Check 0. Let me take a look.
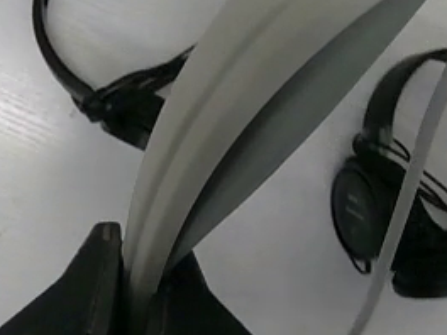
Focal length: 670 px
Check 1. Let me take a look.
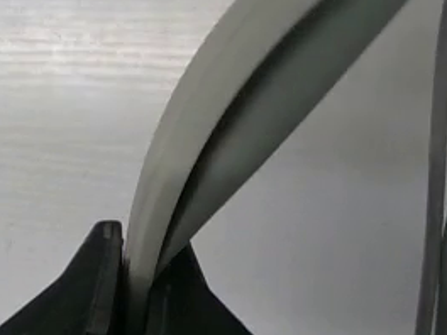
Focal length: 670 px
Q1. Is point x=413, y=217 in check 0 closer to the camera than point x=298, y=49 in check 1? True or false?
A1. False.

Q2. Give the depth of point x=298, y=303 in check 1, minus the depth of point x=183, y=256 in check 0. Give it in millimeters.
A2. 223 mm.

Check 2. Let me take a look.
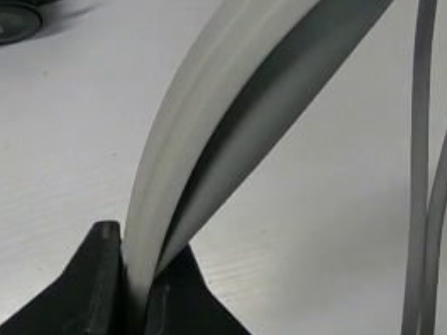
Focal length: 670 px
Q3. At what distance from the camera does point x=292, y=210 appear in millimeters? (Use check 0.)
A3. 487 mm.

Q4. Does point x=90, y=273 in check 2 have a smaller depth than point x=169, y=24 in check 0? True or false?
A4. True.

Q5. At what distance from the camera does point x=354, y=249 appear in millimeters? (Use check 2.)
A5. 413 mm.

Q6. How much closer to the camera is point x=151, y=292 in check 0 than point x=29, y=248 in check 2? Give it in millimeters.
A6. 327 mm.

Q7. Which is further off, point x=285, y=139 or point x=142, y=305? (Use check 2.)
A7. Point x=285, y=139.

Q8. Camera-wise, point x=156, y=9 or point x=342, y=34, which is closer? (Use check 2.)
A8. Point x=342, y=34.

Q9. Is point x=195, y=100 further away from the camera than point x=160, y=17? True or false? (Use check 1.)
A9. False.

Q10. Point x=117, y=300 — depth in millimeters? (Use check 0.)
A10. 104 mm.

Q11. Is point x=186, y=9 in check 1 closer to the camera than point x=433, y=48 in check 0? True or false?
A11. True.

